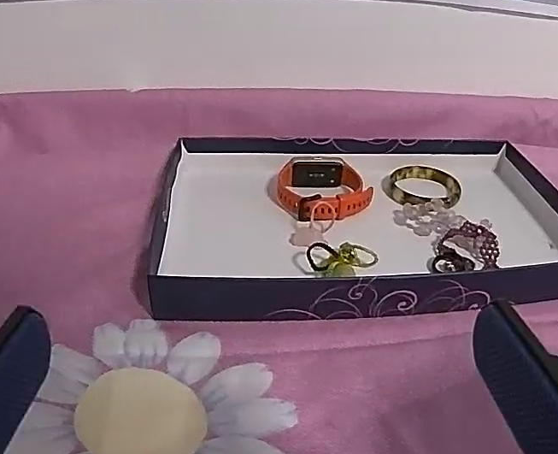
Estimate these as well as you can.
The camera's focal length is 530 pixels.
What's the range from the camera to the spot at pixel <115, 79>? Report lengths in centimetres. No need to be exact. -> Its depth is about 50 centimetres.
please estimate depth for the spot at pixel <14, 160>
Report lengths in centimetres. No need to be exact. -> That's 45 centimetres.
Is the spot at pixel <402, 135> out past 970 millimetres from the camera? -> No
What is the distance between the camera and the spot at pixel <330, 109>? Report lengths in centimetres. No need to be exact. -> The camera is 50 centimetres from the spot at pixel <330, 109>.
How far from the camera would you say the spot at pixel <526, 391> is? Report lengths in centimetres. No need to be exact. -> 9 centimetres or so.
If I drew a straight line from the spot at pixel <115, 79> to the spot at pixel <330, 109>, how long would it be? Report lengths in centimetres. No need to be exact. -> Somewhere around 22 centimetres.
